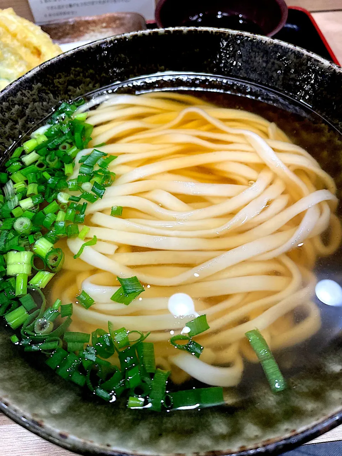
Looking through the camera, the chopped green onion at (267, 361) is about eight inches away.
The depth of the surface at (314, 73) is ten inches.
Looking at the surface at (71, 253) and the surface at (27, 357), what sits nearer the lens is the surface at (27, 357).
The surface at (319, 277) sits nine inches from the camera.
